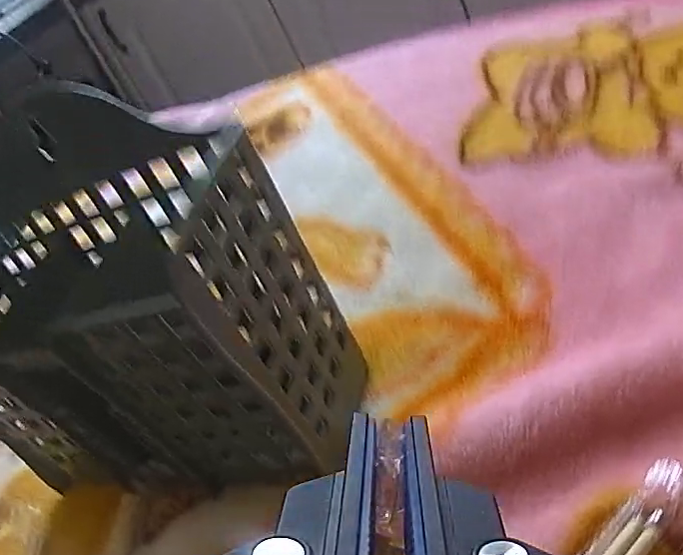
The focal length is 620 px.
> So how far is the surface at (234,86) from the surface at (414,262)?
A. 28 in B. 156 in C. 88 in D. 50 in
D
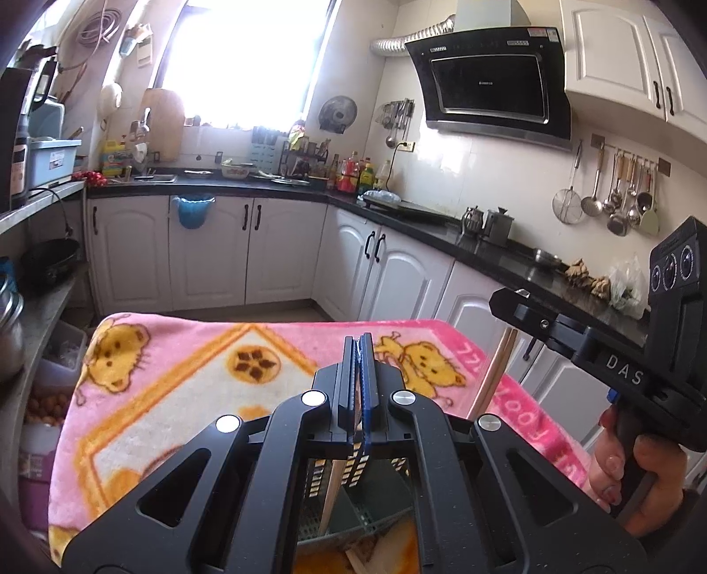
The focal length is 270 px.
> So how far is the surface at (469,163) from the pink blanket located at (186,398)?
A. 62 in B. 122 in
A
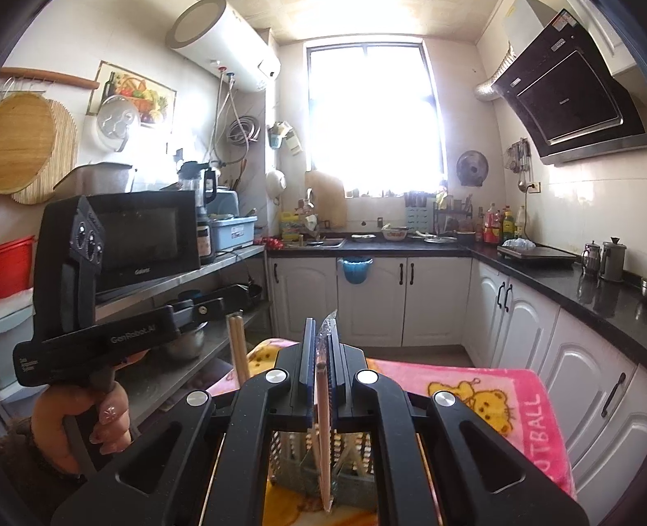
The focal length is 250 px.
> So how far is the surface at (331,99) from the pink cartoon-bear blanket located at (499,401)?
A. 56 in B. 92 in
B
